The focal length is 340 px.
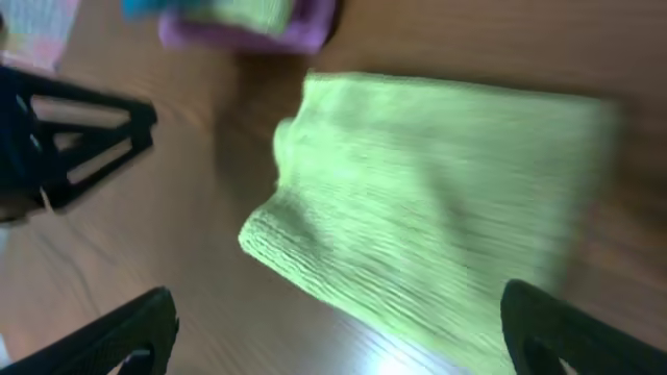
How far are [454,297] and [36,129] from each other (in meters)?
0.22

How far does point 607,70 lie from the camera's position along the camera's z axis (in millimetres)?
153

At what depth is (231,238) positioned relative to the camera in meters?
0.28

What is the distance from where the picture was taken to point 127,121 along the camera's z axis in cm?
20.1

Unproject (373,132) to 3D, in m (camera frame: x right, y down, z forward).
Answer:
(0.023, -0.029, 0.182)

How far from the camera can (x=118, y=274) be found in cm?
37.5

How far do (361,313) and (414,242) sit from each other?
4.5cm

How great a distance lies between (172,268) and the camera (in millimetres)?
319

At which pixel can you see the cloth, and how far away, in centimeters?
(438, 198), 17.0 centimeters

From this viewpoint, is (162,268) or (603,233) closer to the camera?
(603,233)

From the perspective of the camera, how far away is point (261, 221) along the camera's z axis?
7.62 inches

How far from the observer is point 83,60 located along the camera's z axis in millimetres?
551

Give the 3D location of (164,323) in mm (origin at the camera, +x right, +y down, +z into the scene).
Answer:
(-45, 37, 90)

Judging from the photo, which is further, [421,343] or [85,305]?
[85,305]

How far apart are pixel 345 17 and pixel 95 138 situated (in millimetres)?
183

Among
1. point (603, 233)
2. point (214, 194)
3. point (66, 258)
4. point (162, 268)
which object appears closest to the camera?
point (603, 233)

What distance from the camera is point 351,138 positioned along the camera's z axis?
0.18 metres

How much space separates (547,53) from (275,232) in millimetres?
168
